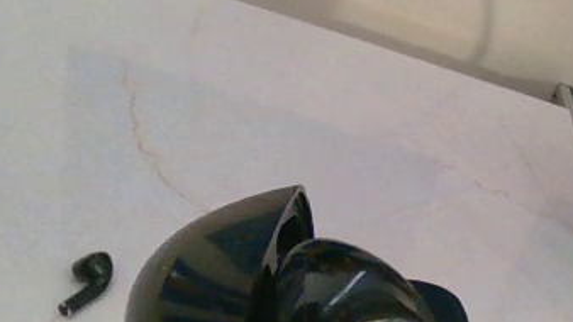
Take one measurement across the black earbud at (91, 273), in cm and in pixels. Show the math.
Real span ≈ 2.6 cm
Opposite edges: (78, 310), (99, 253)
Apparent span = sqrt((99 - 78)^2 + (310 - 253)^2) = 61 px
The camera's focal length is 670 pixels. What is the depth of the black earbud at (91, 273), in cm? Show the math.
Distance = focal length * real span / apparent span = 670 * 2.6 / 61 = 28.6 cm
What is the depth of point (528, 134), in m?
0.533
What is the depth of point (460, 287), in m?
0.349
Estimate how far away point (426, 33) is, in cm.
64.3
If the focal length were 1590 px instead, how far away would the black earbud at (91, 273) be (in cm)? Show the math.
Distance = focal length * real span / apparent span = 1590 * 2.6 / 61 = 67.8 cm
